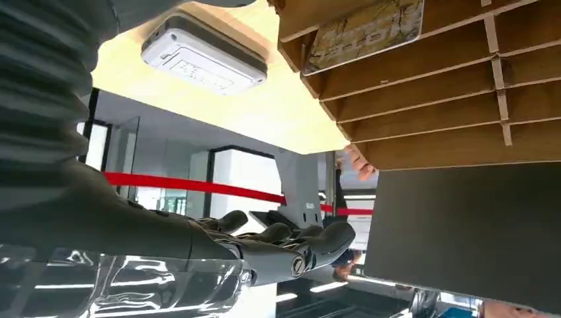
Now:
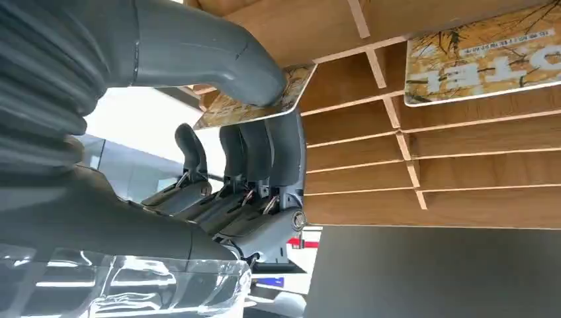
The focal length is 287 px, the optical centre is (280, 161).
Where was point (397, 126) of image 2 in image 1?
[495, 49]
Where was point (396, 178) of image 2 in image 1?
[481, 113]
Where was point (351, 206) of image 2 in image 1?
[424, 149]
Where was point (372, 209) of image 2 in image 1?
[448, 149]
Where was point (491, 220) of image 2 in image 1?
out of view
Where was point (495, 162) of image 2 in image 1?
out of view
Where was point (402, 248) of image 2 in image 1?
[472, 194]
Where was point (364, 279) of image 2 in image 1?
[431, 225]
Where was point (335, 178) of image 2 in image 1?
[409, 120]
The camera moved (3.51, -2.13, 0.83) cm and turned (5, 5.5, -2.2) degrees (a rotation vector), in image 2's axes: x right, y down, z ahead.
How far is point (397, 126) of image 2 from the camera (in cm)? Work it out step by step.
In image 1: (495, 49)
Lens distortion: small
With the camera's turn undone = (495, 49) rotated by (-5, -5.5, 2.2) degrees = (453, 90)
Disparity in x = 453 - 397 = 56 px
Pixels from centre = 453 - 280 = 173 px
Depth = (focal length · move right - pixels from centre · move ahead) / disparity = (287 · 3.51 - 173 · 0.83) / 56 = (1007.37 - 143.59) / 56 = 863.78 / 56 = 15.4 cm
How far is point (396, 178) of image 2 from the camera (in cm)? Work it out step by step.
In image 1: (481, 113)
Lens distortion: small
With the camera's turn undone = (481, 113) rotated by (-5, -5.5, 2.2) degrees = (442, 147)
Disparity in x = 442 - 396 = 46 px
Pixels from centre = 442 - 280 = 162 px
Depth = (focal length · move right - pixels from centre · move ahead) / disparity = (287 · 3.51 - 162 · 0.83) / 46 = (1007.37 - 134.46) / 46 = 872.91 / 46 = 19.0 cm
